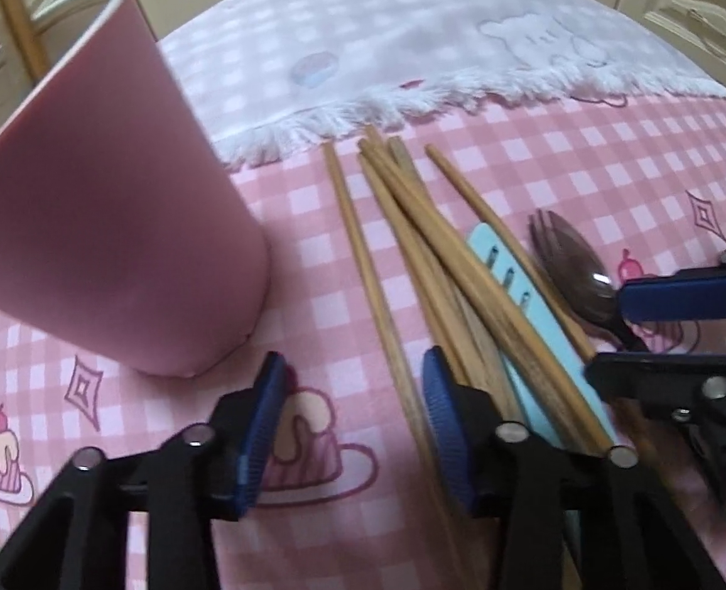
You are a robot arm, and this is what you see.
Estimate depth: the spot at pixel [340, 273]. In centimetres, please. The spot at pixel [340, 273] is at a depth of 14.2 cm.
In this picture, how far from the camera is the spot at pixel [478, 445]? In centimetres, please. From the lens, the spot at pixel [478, 445] is about 7.9 cm away.
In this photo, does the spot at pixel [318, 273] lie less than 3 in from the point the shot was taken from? no
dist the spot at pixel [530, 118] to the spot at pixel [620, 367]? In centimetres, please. The distance separating the spot at pixel [530, 118] and the spot at pixel [620, 367] is roughly 12.6 cm.
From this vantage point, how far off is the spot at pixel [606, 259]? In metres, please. The spot at pixel [606, 259] appears at a camera distance of 0.136 m.
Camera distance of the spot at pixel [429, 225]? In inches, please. The spot at pixel [429, 225] sits 5.5 in from the camera.
